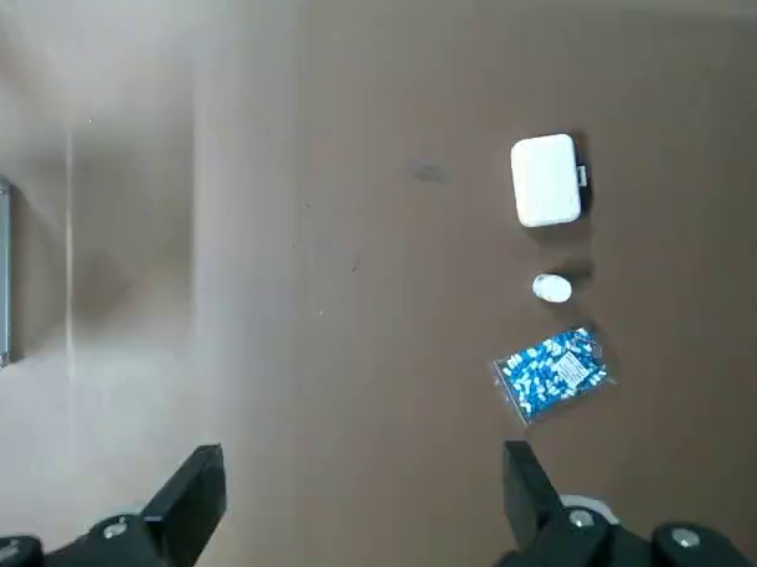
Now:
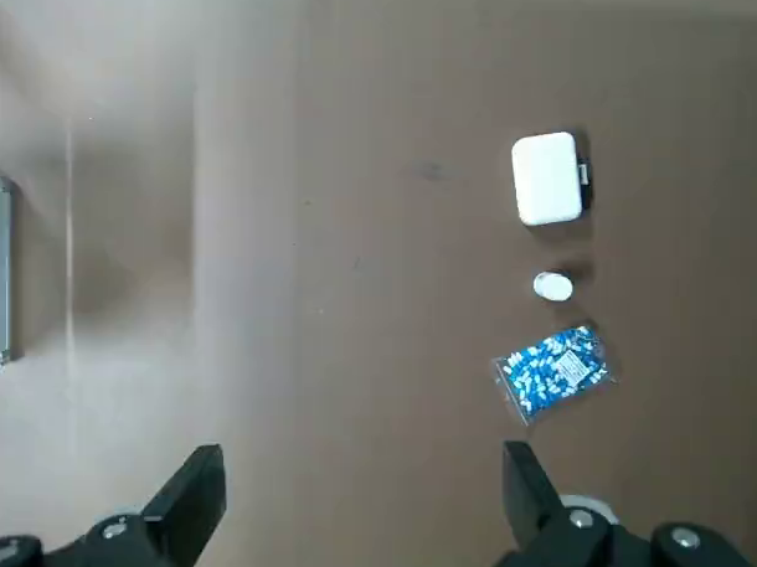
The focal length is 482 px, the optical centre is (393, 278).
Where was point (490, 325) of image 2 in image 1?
[490, 327]
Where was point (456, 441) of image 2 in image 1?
[455, 442]
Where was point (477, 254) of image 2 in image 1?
[476, 256]
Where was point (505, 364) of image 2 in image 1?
[505, 365]
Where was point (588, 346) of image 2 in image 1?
[588, 348]
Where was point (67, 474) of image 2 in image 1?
[67, 476]
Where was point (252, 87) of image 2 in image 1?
[251, 89]
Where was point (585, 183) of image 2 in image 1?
[583, 184]
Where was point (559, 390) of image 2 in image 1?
[558, 391]
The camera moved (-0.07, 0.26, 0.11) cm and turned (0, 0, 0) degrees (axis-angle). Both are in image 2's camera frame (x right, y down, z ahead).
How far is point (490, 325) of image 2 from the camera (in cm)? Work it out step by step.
In image 1: (490, 327)
Lens distortion: small
Corrected for the turn = (490, 327) rotated by (0, 0, 0) degrees = (490, 327)
Shift in y = 327 − 325 = 2 px, too small to triangulate
Estimated depth ≈ 63.4 cm
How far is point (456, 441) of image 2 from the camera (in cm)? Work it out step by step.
In image 1: (455, 442)
Lens distortion: small
Corrected for the turn = (455, 442) rotated by (0, 0, 0) degrees = (455, 442)
Shift in x = 455 − 456 = -1 px, too small to triangulate
Estimated depth ≈ 64.5 cm
